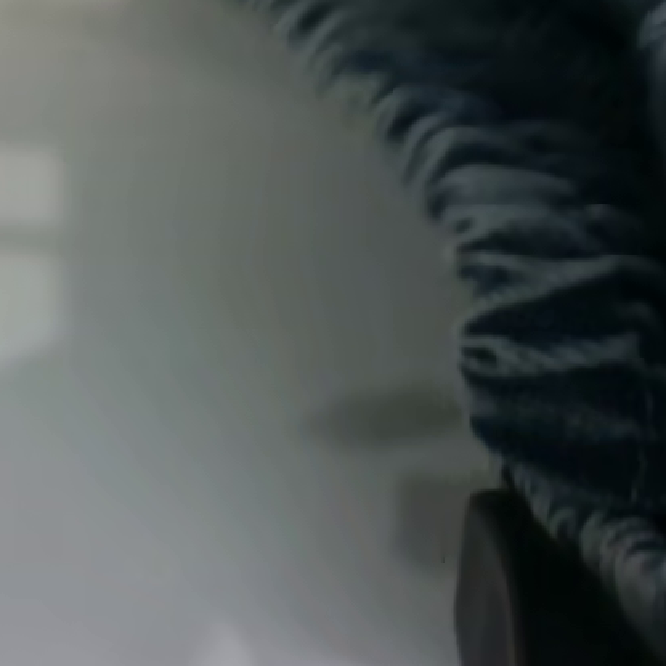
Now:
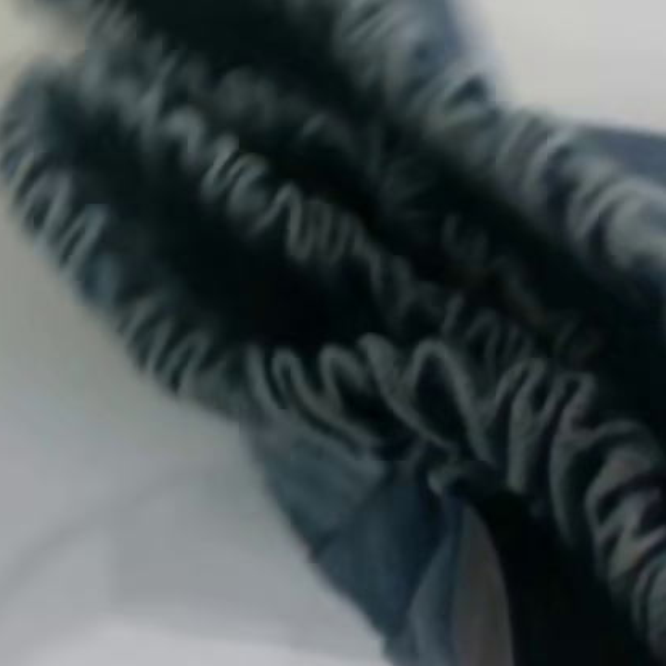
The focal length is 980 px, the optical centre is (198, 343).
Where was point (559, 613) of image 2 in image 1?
on the gripper
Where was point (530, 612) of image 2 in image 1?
on the gripper
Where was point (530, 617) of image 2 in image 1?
on the gripper
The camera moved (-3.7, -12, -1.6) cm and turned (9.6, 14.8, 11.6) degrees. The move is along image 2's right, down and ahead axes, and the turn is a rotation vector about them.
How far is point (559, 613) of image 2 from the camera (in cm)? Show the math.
Same point in image 1: it moves with the camera, so can't triangulate
Depth by eye ~ 9.8 cm
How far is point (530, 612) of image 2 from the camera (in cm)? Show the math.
Same point in image 1: it moves with the camera, so can't triangulate
Depth by eye ~ 9.9 cm
